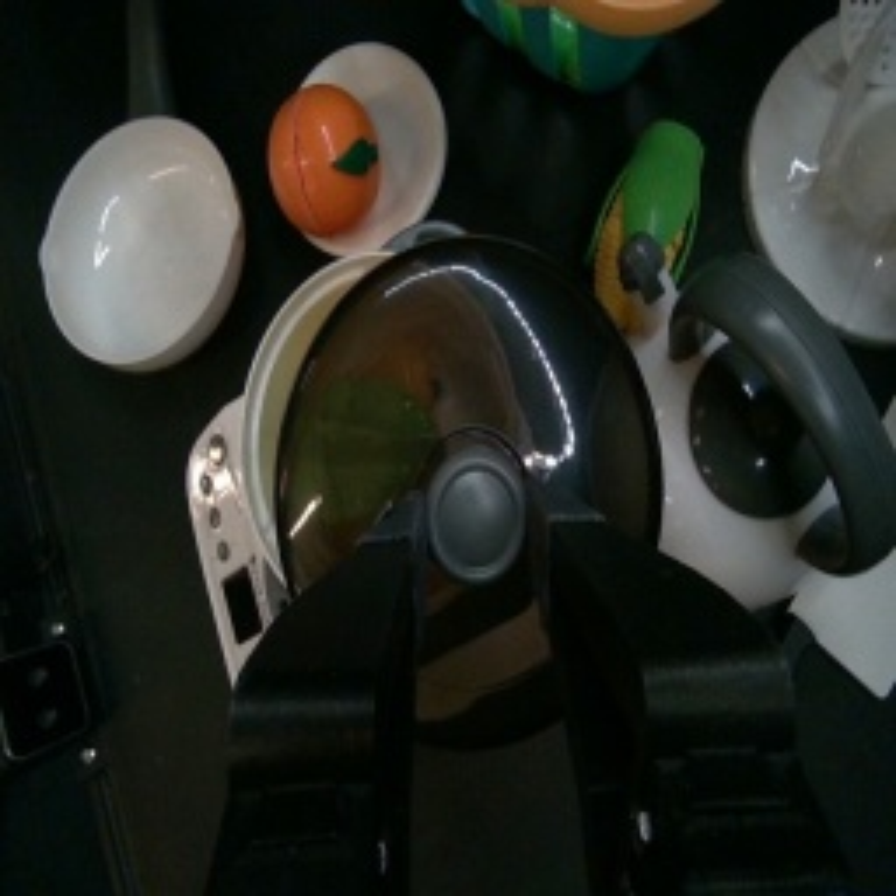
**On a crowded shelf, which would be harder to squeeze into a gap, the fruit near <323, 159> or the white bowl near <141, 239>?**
the white bowl

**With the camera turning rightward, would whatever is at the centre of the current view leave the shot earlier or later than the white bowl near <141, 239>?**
later

